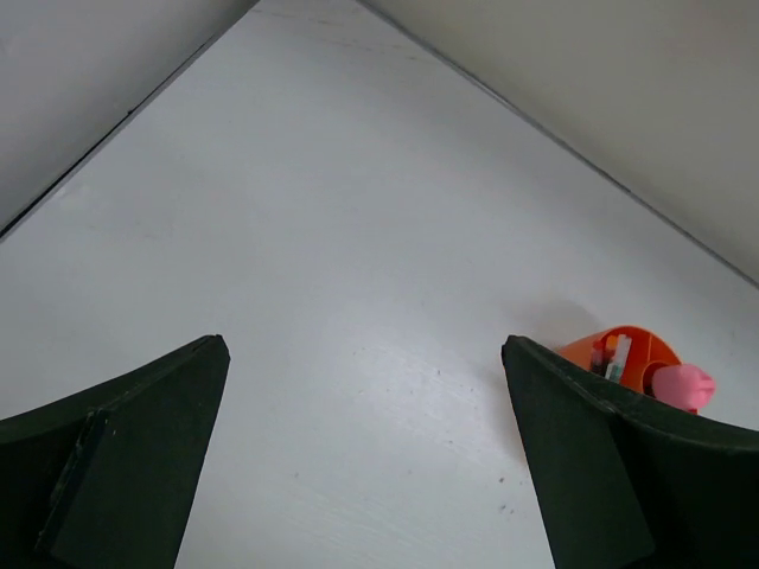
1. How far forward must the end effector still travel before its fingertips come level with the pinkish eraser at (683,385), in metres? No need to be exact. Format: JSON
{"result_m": 0.12}
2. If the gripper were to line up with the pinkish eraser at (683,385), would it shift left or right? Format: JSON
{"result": "right"}
